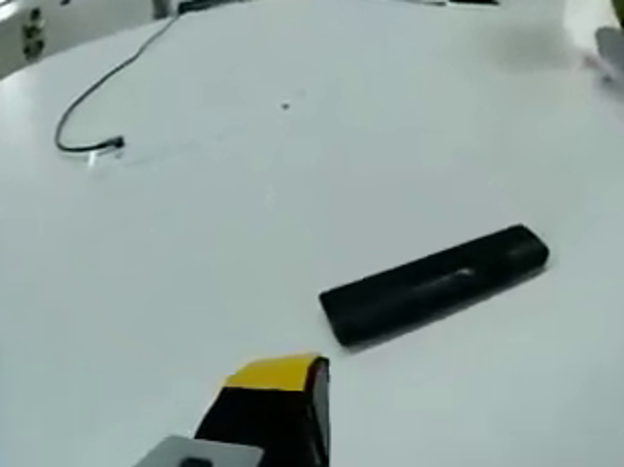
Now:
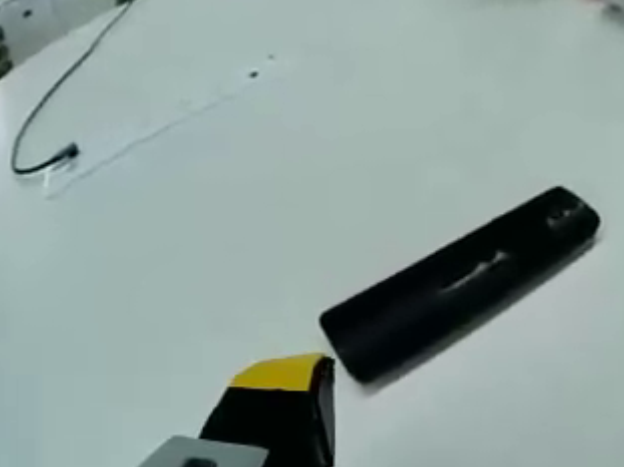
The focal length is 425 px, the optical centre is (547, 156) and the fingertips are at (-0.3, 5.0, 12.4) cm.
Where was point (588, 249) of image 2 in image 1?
[539, 274]
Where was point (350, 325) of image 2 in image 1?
[343, 304]
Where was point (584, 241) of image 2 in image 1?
[535, 268]
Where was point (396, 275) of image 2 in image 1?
[383, 273]
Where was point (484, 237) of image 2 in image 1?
[456, 254]
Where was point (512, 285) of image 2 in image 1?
[471, 292]
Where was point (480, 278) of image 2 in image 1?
[447, 283]
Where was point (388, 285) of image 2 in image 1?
[376, 279]
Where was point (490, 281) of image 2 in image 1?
[455, 287]
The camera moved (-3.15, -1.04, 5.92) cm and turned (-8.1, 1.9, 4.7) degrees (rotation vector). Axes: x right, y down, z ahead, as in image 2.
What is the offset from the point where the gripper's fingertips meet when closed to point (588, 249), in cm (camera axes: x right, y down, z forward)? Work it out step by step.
Same point in image 1: (539, 274)
Lens distortion: small
With the camera's turn undone = (539, 274) rotated by (8.1, -1.9, -4.7) degrees = (532, 212)
Parallax in x = 532 - 588 = -56 px
Pixels from centre = 532 - 547 = -15 px
Depth = (focal length × move right - pixels from centre × move ahead) / parallax = (425 × (-3.15) - (-15) × 5.92) / (-56) = (-1338.75 - (-88.8)) / (-56) = -1249.95 / (-56) = 22.3 cm
Right of the camera = (x - centre x) × depth / focal length = (588 - 547) × 22.3 / 425 = 2.2 cm
Down from the camera = (y - centre y) × depth / focal length = (249 - 156) × 22.3 / 425 = 4.9 cm
From the fingertips = (right, down, depth) - fingertips = (2.2, 4.9, 22.3) - (-0.3, 5.0, 12.4) = (2.5, -0.1, 9.9) cm
Between the fingers? no
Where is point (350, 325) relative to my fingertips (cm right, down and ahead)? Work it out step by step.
Same point in image 1: (343, 304)
Lens distortion: significant, but it mostly cancels in the depth
With the camera's turn undone = (343, 304) rotated by (8.1, -1.9, -4.7) degrees = (344, 257)
Parallax in y = 257 - 325 = -68 px
Pixels from centre = 257 - 156 = 101 px
Depth = (focal length × move down - pixels from centre × move ahead) / parallax = (425 × (-1.04) - 101 × 5.92) / (-68) = (-442 - 597.92) / (-68) = -1039.92 / (-68) = 15.3 cm
Right of the camera ≈ -8.2 cm
Down from the camera ≈ 7.0 cm
From the fingertips = (right, down, depth) - fingertips = (-8.2, 7.0, 15.3) - (-0.3, 5.0, 12.4) = (-7.9, 2.0, 2.9) cm
Between the fingers? no
